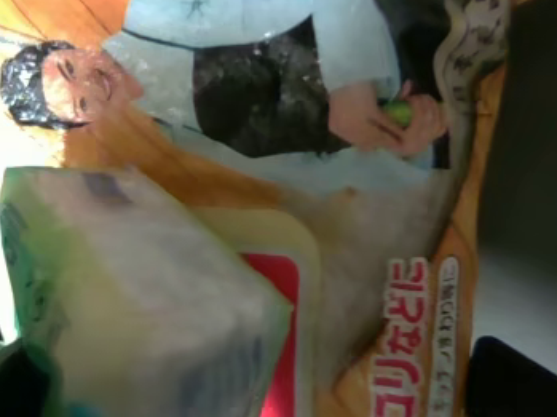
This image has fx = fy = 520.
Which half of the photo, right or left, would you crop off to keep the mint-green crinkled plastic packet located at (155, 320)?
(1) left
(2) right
2
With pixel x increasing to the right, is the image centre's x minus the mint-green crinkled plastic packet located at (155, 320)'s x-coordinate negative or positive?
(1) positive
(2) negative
1
